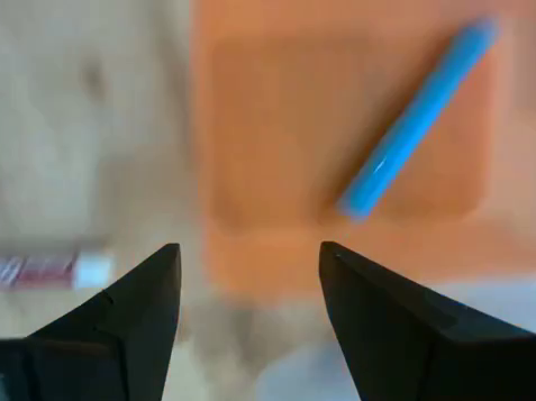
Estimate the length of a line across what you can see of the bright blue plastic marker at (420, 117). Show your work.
Actual size ≈ 1.5 cm
Edge pixels: (407, 108), (430, 125)
Apparent size = √((430 - 407)² + (125 - 108)²) = 29 px
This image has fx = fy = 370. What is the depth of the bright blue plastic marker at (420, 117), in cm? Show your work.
Depth = focal length × actual size / apparent size = 370 × 1.5 / 29 = 19.1 cm
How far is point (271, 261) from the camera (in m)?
0.214
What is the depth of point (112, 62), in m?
0.187
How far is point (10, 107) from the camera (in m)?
0.185
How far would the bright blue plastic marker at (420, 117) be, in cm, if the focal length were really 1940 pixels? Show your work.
Depth = focal length × actual size / apparent size = 1940 × 1.5 / 29 = 100.3 cm
